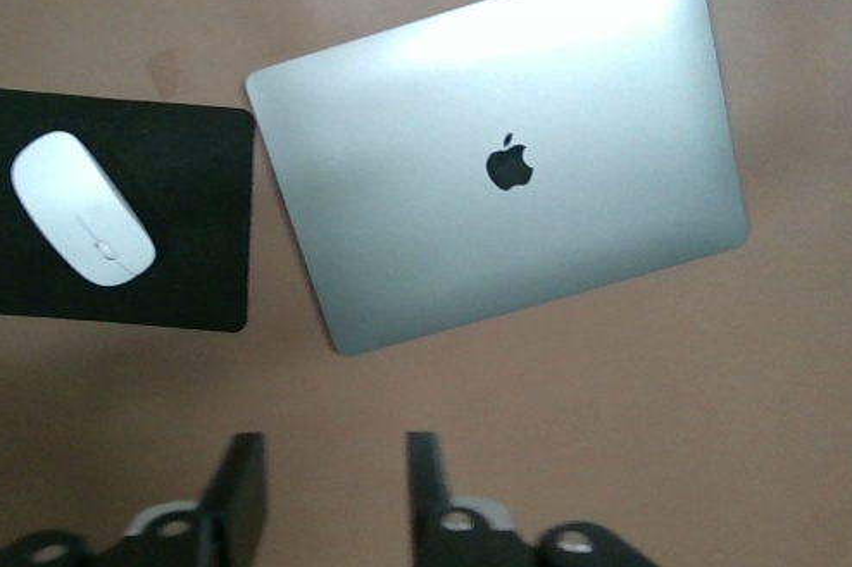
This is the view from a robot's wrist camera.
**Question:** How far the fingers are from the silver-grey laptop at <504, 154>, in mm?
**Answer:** 320 millimetres

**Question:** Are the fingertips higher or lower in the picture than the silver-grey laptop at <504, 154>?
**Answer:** lower

